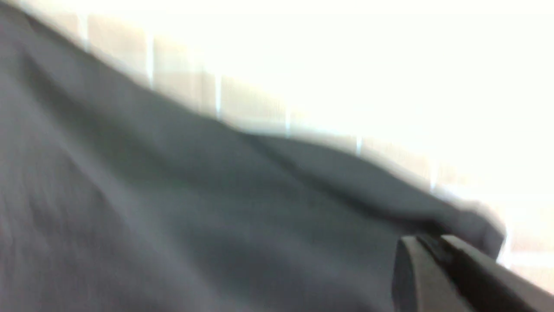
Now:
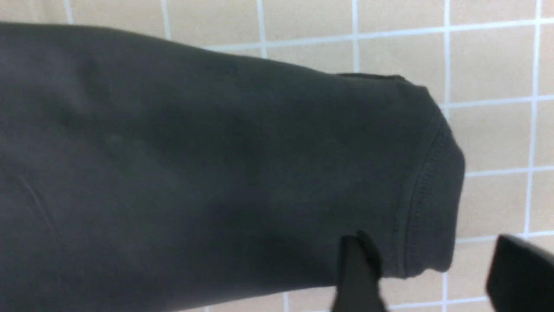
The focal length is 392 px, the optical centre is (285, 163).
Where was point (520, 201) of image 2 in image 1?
out of view
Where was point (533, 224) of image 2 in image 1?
out of view
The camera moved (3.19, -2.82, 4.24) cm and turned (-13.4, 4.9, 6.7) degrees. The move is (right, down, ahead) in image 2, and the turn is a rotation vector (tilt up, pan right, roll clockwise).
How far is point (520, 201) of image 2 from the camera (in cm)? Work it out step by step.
Match in image 1: out of view, so can't triangulate
Depth ≈ 21.6 cm
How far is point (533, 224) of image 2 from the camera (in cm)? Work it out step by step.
Match in image 1: out of view, so can't triangulate
Depth ≈ 21.9 cm
